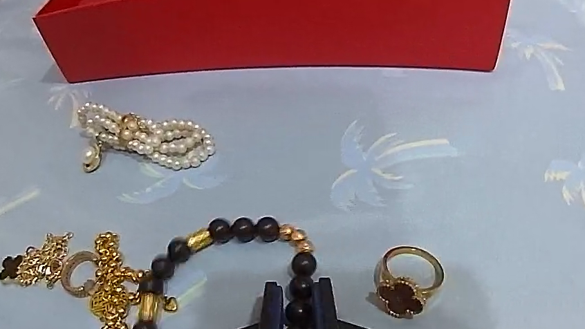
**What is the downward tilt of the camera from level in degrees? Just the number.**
48

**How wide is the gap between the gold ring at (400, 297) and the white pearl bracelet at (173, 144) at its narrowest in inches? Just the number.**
3.2

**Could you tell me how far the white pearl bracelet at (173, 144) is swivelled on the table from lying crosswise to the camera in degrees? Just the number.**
8

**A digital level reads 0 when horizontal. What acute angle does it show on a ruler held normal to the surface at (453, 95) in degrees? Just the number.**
90

